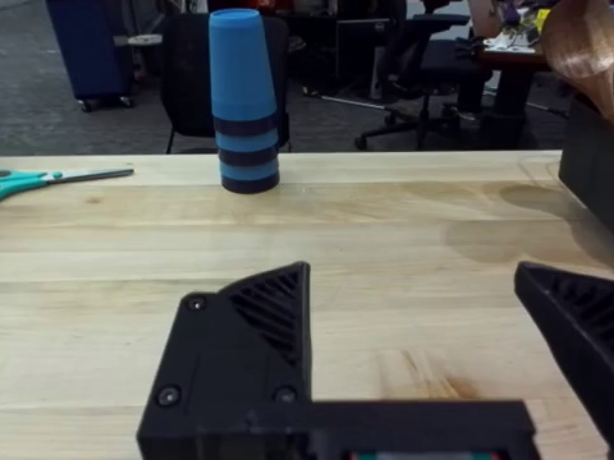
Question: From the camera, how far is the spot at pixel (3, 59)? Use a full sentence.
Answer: Seen from the camera, the spot at pixel (3, 59) lies at a depth of 384.0 centimetres.

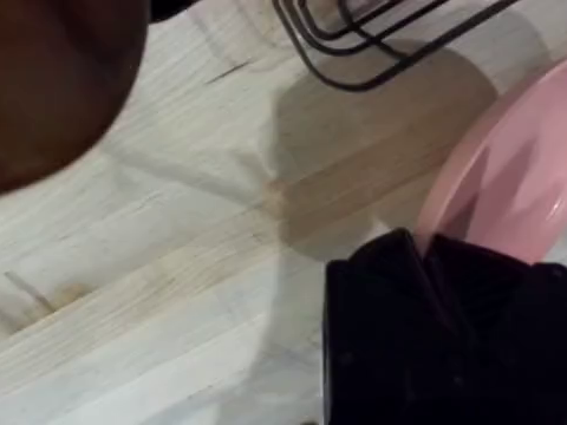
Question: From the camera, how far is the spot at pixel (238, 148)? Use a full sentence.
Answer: Seen from the camera, the spot at pixel (238, 148) lies at a depth of 30.7 centimetres.

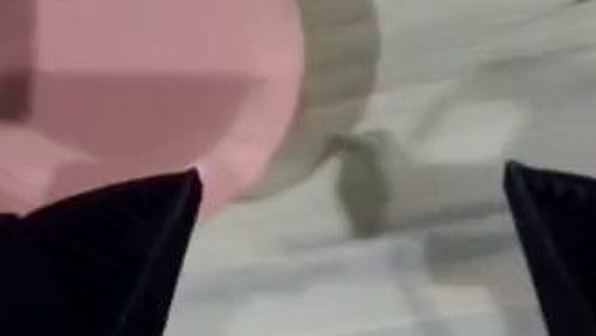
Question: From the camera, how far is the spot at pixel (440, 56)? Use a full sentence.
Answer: Seen from the camera, the spot at pixel (440, 56) lies at a depth of 42.1 centimetres.

